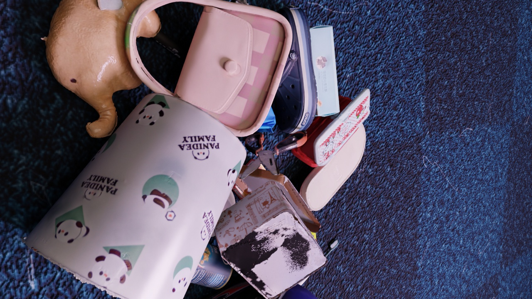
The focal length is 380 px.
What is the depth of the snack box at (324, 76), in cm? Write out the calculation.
Endpoints: (320, 25), (328, 116)
Real size ≈ 18.4 cm
Apparent size = sqrt((328 - 320)^2 + (116 - 25)^2) = 91 px
Depth = focal length * real size / apparent size = 380 * 18.4 / 91 = 76.8 cm
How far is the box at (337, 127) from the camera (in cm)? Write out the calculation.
Endpoints: (368, 89), (301, 160)
Real size ≈ 21.3 cm
Apparent size = sqrt((368 - 301)^2 + (160 - 89)^2) = 98 px
Depth = focal length * real size / apparent size = 380 * 21.3 / 98 = 82.6 cm
